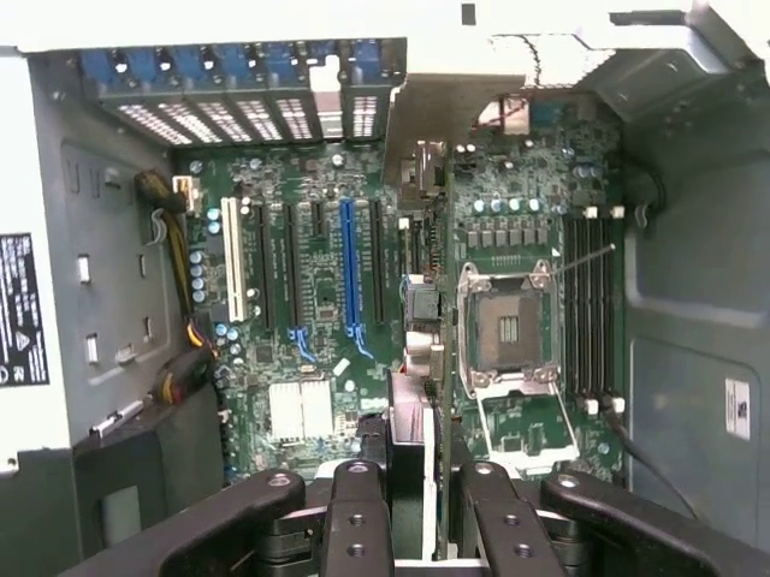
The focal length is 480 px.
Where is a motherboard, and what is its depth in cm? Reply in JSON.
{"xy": [314, 269], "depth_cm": 34.4}
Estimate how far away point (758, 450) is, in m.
0.246
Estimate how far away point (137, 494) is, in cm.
22.6
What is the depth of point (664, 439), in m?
0.324
